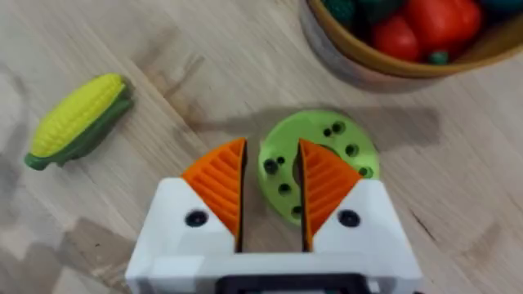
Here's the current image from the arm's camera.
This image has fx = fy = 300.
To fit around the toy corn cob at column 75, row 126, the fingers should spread 4.2 centimeters.
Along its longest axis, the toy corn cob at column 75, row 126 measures 9.2 centimeters.
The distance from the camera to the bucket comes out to 15.0 centimeters.
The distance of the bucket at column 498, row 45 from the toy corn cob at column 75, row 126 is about 26.5 centimeters.
